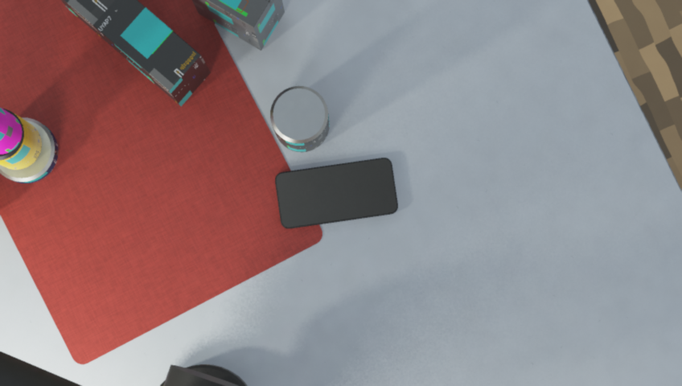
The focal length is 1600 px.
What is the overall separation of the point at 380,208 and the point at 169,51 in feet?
1.15

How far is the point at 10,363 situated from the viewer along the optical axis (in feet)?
4.71

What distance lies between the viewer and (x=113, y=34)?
2005 millimetres

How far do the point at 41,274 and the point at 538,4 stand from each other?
2.482 ft

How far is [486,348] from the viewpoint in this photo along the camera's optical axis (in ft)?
6.92

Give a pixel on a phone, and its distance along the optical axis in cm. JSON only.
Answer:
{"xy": [336, 193], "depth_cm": 211.9}

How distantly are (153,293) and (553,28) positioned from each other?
0.64 meters

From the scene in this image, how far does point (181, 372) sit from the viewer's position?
1957mm

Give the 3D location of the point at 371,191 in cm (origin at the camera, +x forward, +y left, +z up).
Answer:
(211.8, -4.1, 0.2)

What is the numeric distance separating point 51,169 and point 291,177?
1.047 ft

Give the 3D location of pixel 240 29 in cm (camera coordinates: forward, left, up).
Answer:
(205.7, 12.9, 21.1)

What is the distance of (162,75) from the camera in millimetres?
2000

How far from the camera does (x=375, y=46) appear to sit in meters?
2.14

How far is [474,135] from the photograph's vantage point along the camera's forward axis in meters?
2.13

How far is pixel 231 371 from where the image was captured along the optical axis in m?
2.09
